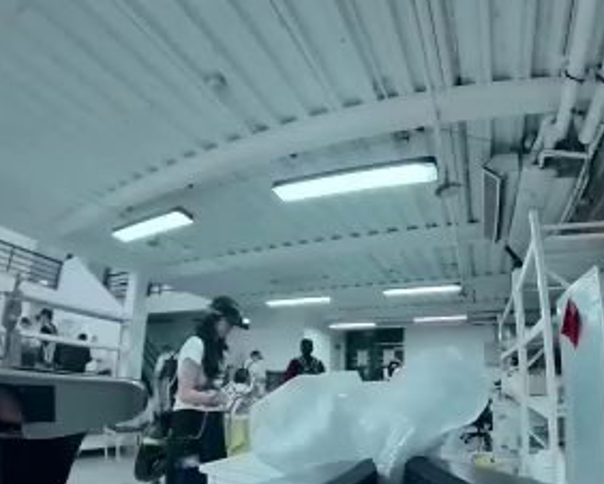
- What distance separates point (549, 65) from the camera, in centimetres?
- 147.1 cm
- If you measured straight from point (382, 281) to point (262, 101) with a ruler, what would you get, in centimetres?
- 307.3 cm
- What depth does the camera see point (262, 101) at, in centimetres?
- 220.8 cm
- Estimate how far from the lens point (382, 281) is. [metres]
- 4.498 m
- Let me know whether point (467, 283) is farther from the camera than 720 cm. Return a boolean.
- False
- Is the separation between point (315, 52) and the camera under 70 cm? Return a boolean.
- False
